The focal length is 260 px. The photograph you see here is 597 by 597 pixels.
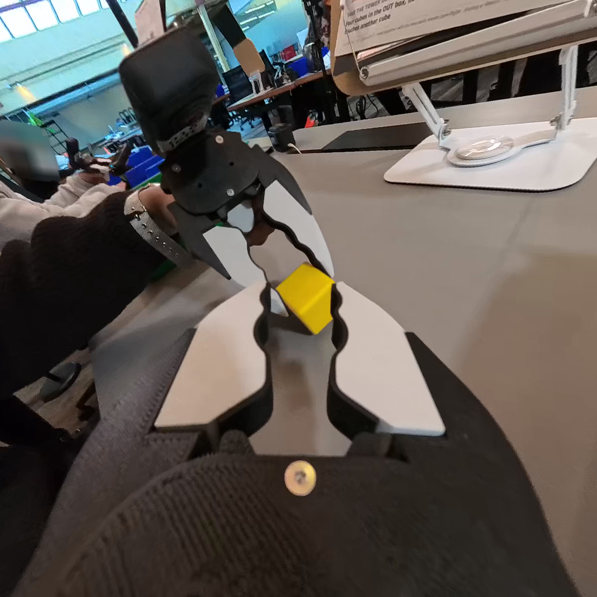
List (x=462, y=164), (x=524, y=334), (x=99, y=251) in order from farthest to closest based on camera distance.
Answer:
(x=462, y=164) > (x=99, y=251) > (x=524, y=334)

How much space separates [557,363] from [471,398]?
0.15m

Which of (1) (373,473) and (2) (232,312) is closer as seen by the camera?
(1) (373,473)

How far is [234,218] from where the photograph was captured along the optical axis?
22.6 cm

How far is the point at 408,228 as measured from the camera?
0.30m

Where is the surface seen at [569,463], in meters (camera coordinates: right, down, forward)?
(0.137, 0.084, 0.130)

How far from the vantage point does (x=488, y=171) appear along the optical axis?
1.044ft

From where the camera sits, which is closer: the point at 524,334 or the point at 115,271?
the point at 524,334

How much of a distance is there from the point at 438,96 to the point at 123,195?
11.898 ft

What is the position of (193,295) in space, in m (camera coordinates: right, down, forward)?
(-0.150, -0.004, 0.370)

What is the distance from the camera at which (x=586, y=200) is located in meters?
0.24

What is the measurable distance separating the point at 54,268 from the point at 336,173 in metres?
0.44

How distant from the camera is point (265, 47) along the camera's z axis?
16.266 ft

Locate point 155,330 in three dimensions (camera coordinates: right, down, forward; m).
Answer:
(-0.188, 0.043, 0.341)

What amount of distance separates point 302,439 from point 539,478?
0.431 feet

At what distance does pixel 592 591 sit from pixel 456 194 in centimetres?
33.4

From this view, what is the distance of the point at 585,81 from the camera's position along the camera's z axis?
1.65 metres

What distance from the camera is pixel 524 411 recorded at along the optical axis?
0.493 ft

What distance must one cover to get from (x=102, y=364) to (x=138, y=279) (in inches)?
5.33

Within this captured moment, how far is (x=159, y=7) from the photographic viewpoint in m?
0.87

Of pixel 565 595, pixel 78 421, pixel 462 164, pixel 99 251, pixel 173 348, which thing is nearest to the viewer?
pixel 565 595

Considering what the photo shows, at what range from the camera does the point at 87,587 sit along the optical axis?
38 mm

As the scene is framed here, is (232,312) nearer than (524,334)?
Yes
